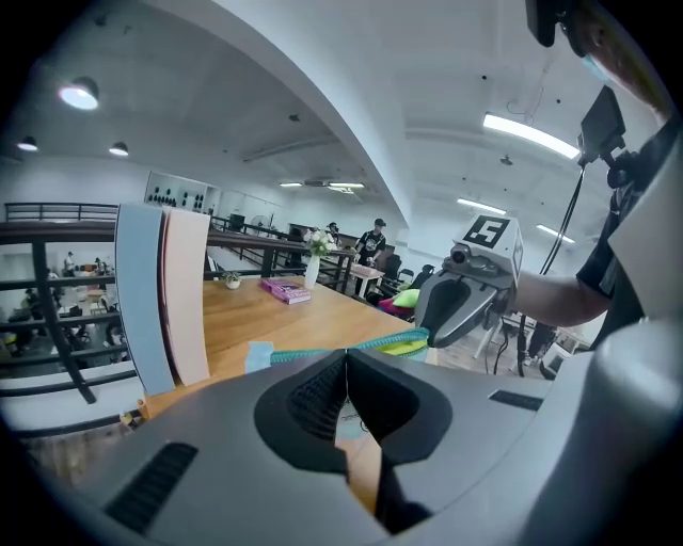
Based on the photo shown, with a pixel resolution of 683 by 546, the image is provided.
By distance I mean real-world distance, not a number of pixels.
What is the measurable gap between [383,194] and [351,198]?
275.1cm

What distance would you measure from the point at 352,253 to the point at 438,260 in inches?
146.47

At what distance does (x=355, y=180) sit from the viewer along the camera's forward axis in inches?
181.45

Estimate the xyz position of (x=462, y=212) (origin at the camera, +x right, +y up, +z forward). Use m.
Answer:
(3.620, 1.743, 4.021)

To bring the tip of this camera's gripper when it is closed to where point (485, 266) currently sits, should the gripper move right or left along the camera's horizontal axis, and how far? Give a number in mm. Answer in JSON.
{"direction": "right", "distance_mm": 167}

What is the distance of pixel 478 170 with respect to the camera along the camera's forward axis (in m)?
2.513

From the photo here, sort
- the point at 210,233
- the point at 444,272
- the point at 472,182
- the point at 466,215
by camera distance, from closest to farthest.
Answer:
the point at 444,272
the point at 210,233
the point at 472,182
the point at 466,215

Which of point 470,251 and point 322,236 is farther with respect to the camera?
point 322,236

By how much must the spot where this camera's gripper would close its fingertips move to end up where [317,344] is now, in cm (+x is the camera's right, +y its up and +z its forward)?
(-8.6, -18.5, 37.3)

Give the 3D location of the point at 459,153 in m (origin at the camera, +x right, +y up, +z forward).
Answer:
(2.298, 2.311, 2.310)

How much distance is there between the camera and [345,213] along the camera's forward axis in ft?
17.581

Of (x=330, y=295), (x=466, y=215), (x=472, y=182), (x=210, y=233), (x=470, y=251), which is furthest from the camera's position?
(x=466, y=215)

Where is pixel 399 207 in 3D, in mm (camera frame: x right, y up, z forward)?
(1261, 1388, 3279)

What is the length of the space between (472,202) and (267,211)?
6.487 metres

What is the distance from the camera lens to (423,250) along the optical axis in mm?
4716

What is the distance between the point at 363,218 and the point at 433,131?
3.362 meters

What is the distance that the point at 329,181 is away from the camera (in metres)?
4.689

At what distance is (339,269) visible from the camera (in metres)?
2.048

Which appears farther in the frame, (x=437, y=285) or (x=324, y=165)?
(x=324, y=165)

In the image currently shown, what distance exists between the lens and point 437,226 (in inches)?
174.80

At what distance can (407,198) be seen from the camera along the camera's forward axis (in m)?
3.690

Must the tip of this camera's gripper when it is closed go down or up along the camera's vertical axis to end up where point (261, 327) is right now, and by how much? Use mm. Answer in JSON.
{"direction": "down", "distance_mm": 134}

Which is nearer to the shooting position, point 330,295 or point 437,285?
point 437,285

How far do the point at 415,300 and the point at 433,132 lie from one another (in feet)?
9.800

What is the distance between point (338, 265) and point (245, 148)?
16.340ft

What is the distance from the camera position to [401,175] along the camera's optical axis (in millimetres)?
2845

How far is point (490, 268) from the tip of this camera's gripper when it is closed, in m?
0.186
